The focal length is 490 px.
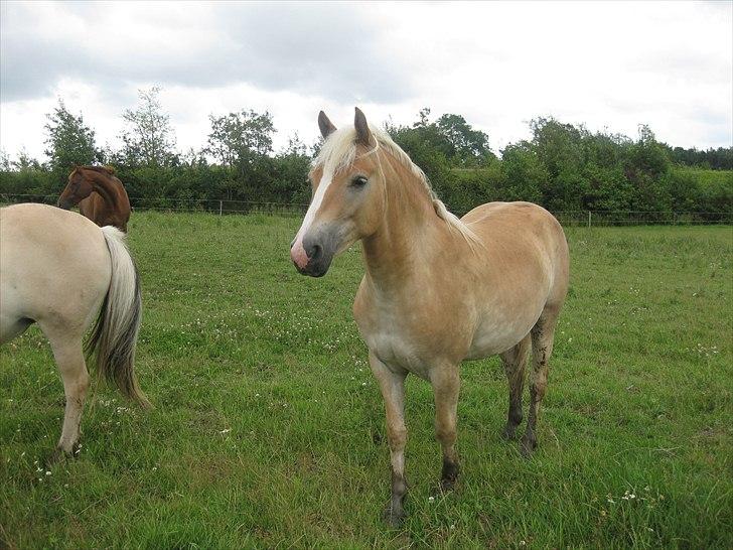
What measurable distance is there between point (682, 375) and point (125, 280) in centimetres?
594

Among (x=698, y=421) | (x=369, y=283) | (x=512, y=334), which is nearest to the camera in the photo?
(x=369, y=283)

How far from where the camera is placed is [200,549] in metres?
2.73

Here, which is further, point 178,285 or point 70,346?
point 178,285

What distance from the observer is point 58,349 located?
371cm

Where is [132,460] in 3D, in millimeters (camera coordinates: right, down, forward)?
(-1750, 1389, 3674)

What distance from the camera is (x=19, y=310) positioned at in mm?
3434

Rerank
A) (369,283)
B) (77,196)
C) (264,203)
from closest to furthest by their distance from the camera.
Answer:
(369,283) < (77,196) < (264,203)

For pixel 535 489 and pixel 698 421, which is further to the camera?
pixel 698 421

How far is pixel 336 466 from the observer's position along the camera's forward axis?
12.1ft

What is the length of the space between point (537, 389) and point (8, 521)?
3.93m

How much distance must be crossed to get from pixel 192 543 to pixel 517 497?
6.60 ft

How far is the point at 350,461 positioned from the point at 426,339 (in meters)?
1.36

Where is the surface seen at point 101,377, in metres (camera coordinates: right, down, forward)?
(-2.28, 0.88, 4.22)

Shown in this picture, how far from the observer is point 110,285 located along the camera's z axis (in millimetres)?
4070

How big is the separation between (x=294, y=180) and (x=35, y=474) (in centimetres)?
3234

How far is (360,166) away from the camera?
2.62m

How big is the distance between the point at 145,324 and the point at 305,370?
2699 millimetres

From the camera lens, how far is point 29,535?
2.84 meters

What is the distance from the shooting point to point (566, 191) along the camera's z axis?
32.6 metres

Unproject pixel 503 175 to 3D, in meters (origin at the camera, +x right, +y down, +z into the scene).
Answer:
(9.31, -6.72, 33.28)

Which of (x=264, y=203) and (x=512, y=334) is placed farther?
(x=264, y=203)

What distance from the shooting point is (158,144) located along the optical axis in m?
44.5
